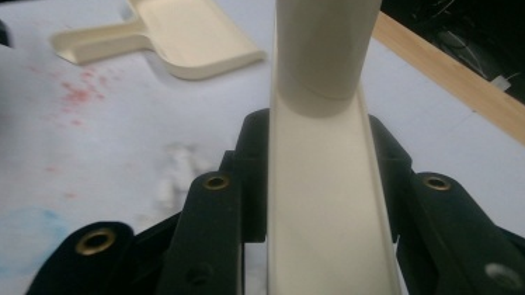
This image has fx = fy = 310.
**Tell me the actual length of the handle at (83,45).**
Around 8.3 centimeters

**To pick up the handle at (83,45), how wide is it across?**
Around 3.2 centimeters

